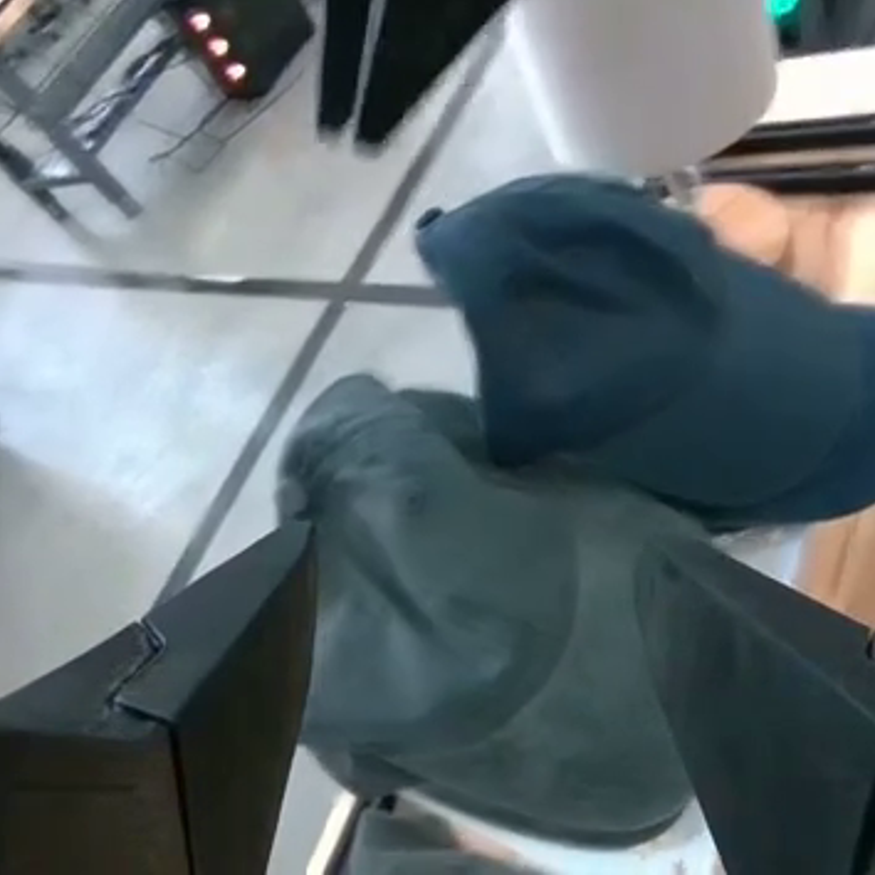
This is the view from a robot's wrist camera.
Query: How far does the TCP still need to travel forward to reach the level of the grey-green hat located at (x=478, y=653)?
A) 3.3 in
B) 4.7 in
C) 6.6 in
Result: C) 6.6 in
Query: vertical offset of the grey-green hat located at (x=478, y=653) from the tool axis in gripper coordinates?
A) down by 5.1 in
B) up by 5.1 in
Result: A) down by 5.1 in
